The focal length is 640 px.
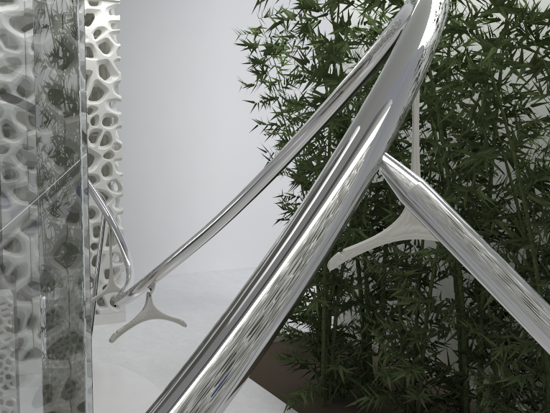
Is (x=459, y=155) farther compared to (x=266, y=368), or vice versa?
(x=266, y=368)

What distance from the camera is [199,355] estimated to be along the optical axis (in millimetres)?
636

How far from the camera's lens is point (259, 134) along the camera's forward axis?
9.36 meters

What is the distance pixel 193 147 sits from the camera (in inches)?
351

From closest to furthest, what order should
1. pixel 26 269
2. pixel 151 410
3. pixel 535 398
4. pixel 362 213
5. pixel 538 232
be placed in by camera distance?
1. pixel 151 410
2. pixel 26 269
3. pixel 538 232
4. pixel 535 398
5. pixel 362 213

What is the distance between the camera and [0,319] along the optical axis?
1411 mm

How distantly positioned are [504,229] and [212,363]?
2.93 meters

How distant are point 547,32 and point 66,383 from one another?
9.64 ft

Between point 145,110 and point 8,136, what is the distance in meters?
7.34

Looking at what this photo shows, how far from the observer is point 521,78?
317 cm

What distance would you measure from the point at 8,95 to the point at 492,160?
257 cm

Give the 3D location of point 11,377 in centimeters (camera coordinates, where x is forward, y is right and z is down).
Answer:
(143, -59, 38)

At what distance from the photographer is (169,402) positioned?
1.99ft

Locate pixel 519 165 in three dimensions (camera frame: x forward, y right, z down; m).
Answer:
(3.58, 1.36, -0.23)

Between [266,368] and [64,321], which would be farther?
[266,368]

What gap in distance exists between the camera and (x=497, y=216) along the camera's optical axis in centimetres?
354

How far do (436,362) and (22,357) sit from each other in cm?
294

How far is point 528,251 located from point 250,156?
20.5 feet

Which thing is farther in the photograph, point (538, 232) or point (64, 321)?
point (538, 232)

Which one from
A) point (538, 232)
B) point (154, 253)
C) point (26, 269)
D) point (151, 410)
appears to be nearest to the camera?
point (151, 410)

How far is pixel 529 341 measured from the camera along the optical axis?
3.28 m

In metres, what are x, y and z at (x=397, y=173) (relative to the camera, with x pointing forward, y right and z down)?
(0.79, 0.15, -0.04)

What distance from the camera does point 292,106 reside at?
174 inches
